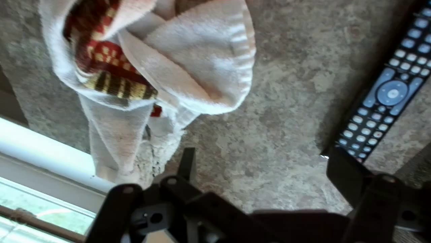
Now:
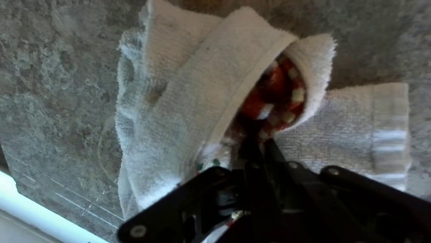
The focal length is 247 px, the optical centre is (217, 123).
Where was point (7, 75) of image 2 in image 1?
[13, 24]
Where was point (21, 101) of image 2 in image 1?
[27, 46]
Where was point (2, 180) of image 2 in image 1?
[10, 128]
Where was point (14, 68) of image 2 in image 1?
[19, 17]
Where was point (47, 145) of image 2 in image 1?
[53, 83]
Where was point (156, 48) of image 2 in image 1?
out of view
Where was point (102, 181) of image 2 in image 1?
hidden
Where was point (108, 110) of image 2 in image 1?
hidden
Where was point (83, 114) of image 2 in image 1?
hidden
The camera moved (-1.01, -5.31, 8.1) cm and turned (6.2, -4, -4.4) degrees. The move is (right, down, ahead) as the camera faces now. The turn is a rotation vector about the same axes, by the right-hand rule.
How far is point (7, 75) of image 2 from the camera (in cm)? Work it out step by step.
In image 1: (13, 24)
Lens distortion: small
Without the rotation = (13, 24) rotated by (-6.2, 4, 4.4) degrees = (54, 45)
Disparity in x = 54 - 7 = 47 px
Pixels from centre = 54 - 217 = -163 px
Depth = (focal length * move right - pixels from centre * move ahead) / disparity = (247 * (-1.01) - (-163) * 8.1) / 47 = (-249.47 - (-1320.3)) / 47 = 1070.83 / 47 = 22.8 cm
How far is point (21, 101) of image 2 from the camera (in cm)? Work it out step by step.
In image 1: (27, 46)
Lens distortion: small
Without the rotation = (27, 46) rotated by (-6.2, 4, 4.4) degrees = (63, 65)
Disparity in x = 63 - 21 = 42 px
Pixels from centre = 63 - 217 = -154 px
Depth = (focal length * move right - pixels from centre * move ahead) / disparity = (247 * (-1.01) - (-154) * 8.1) / 42 = (-249.47 - (-1247.4)) / 42 = 997.93 / 42 = 23.8 cm
